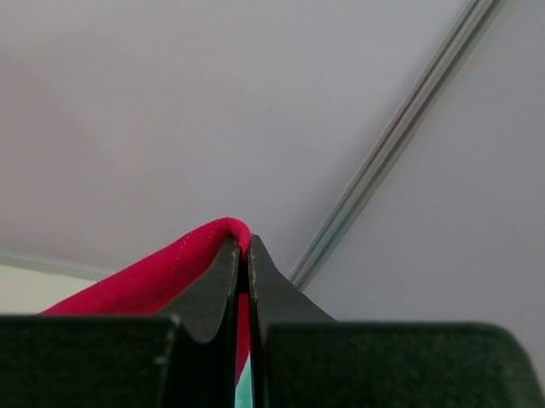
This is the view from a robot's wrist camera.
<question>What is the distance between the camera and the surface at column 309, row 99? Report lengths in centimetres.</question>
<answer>It's roughly 62.4cm from the lens.</answer>
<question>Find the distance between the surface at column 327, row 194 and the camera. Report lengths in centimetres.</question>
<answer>Roughly 75.1cm.</answer>
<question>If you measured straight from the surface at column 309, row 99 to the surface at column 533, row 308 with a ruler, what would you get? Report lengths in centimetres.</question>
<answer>Around 38.2cm.</answer>
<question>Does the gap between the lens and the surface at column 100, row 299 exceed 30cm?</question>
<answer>No</answer>
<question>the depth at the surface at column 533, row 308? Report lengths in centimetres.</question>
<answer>The surface at column 533, row 308 sits about 43.6cm away.</answer>
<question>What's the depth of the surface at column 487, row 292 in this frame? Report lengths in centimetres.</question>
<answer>About 48.5cm.</answer>
